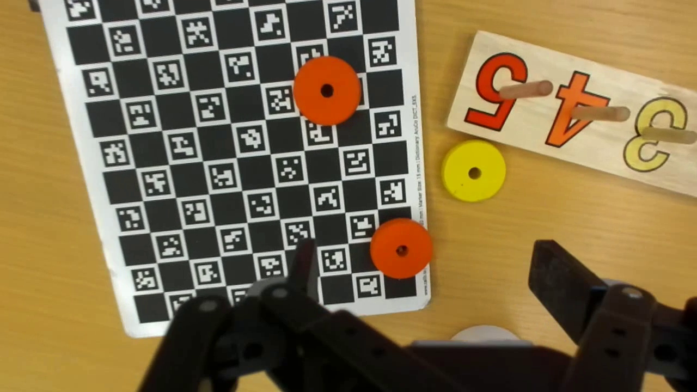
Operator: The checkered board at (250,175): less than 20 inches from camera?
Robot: yes
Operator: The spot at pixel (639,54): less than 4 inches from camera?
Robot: no
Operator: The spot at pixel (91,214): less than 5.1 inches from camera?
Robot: no
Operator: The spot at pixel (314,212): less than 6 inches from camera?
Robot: no
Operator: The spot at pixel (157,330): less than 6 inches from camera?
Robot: no
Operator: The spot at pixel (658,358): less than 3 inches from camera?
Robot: no
